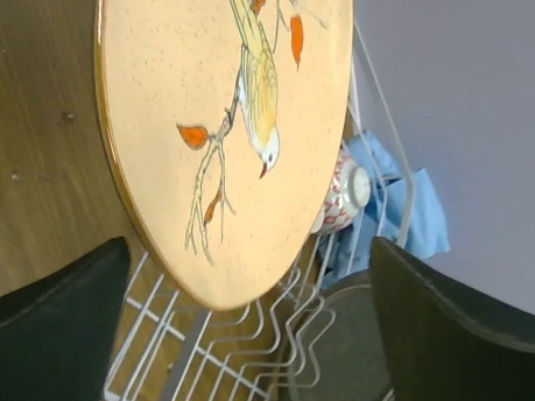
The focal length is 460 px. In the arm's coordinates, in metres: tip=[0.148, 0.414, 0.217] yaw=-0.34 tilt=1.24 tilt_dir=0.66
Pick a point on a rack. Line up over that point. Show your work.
Rack: pixel (187, 353)
Spot straight below the gripper: (178, 245)
Error right in the image ≈ 0.073 m
Error up in the image ≈ -0.068 m
Image right, in the arm's axes = (cos(yaw), sin(yaw)) = (cos(-0.34), sin(-0.34)) = (0.943, -0.333)
Image up, in the arm's axes = (-sin(yaw), cos(yaw)) = (0.333, 0.943)
Move = error right · image right + error up · image up = 0.073 · (0.943, -0.333) + (-0.068) · (0.333, 0.943) = (0.046, -0.088) m
Goal = tip + move = (0.148, 0.414) + (0.046, -0.088) = (0.194, 0.326) m
Length of the move = √(0.046² + (-0.088)²) = 0.099 m
Lined up to begin with (within 0.02 m)? 0.099 ≥ 0.02, so no
